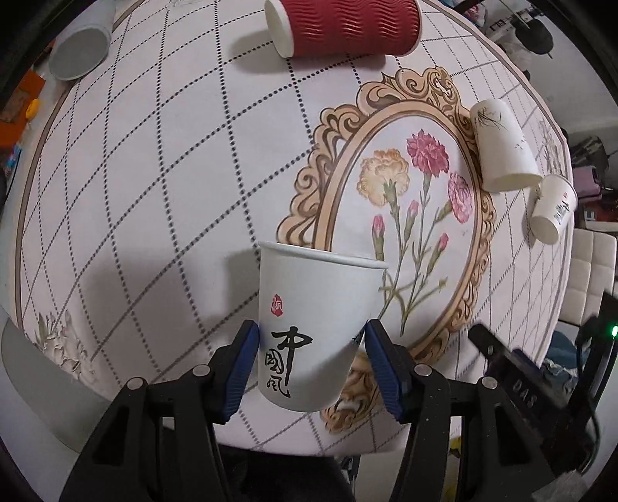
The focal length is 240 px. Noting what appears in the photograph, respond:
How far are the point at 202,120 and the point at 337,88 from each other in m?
0.11

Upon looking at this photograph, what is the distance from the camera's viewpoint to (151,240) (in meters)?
0.15

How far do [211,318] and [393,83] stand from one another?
26.1cm

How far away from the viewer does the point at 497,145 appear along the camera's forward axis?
0.489ft

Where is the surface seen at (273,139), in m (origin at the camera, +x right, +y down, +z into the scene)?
(-0.027, -0.089, 0.156)

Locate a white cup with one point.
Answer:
(315, 324)

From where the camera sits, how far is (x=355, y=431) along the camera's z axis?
7.77 inches

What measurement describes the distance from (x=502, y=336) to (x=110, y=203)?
17.88 inches

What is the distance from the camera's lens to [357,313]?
101mm

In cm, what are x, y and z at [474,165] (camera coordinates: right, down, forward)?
(17.4, -10.2, 19.3)

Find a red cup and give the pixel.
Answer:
[343, 27]

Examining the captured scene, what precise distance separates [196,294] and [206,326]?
1.03 inches

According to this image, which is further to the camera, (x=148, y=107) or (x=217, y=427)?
(x=217, y=427)

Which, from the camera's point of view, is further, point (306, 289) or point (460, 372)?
point (460, 372)

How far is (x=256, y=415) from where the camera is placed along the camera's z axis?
0.575ft

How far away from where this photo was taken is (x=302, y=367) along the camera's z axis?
4.01 inches

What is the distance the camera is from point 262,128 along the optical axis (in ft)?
0.50

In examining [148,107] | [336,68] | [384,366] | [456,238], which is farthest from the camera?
[456,238]

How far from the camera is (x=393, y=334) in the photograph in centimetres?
19.0
